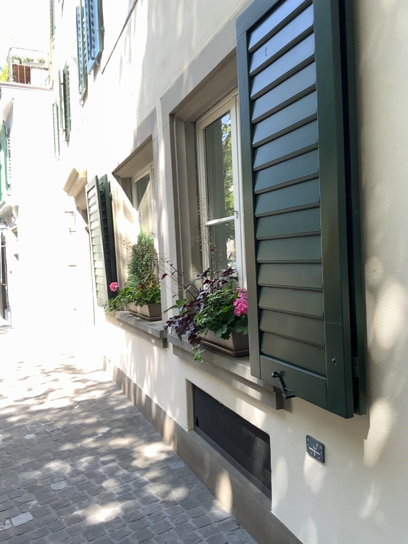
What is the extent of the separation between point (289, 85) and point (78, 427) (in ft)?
11.3

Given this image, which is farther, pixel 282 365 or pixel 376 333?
pixel 282 365

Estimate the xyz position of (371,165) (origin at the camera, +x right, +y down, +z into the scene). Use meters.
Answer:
(0.52, -0.32, 1.40)

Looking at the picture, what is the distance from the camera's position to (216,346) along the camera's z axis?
91.0 inches

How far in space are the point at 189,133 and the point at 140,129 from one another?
2.36 ft

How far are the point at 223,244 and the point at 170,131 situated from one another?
868 millimetres

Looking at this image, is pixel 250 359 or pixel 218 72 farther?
pixel 218 72

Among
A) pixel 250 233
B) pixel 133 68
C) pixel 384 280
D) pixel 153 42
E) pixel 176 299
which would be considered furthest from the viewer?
pixel 133 68

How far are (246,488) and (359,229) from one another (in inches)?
60.9

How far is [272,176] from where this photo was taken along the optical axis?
175 cm

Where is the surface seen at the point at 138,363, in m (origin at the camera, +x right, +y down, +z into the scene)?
(-0.63, 0.88, 4.31)

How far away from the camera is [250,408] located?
7.35ft

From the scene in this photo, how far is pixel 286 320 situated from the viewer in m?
1.71

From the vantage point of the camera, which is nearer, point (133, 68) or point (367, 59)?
point (367, 59)

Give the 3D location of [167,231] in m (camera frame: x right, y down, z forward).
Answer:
(-0.26, -0.28, 3.24)

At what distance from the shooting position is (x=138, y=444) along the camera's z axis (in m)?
3.51

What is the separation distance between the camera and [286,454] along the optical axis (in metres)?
1.96

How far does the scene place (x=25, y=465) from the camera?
3.32 metres

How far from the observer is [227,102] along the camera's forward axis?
2652mm

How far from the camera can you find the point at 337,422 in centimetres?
164

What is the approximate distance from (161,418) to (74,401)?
1467mm

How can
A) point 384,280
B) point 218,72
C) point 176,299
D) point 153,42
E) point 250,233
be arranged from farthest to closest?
1. point 153,42
2. point 176,299
3. point 218,72
4. point 250,233
5. point 384,280

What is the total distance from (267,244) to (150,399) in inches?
100
